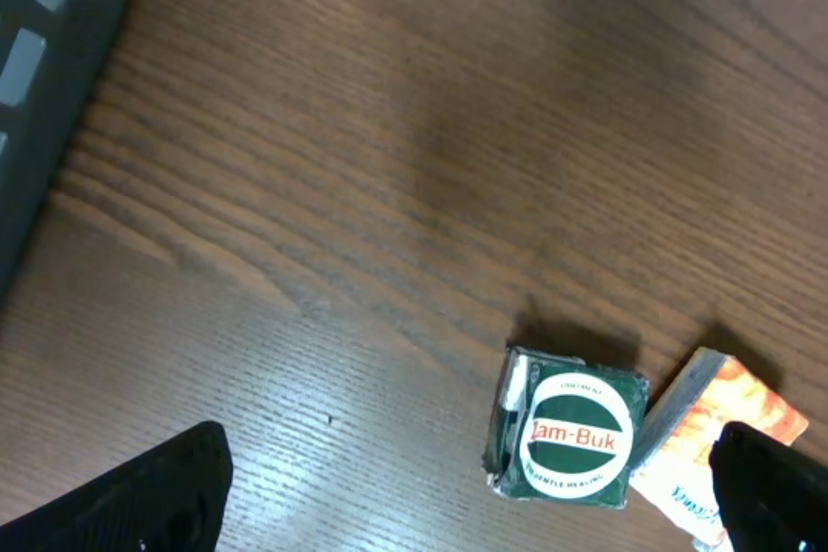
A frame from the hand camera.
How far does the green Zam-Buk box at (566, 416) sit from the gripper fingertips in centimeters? 12.9 centimetres
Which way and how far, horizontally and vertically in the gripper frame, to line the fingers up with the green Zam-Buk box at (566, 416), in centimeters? right by 4.4 centimetres; down by 7.6 centimetres
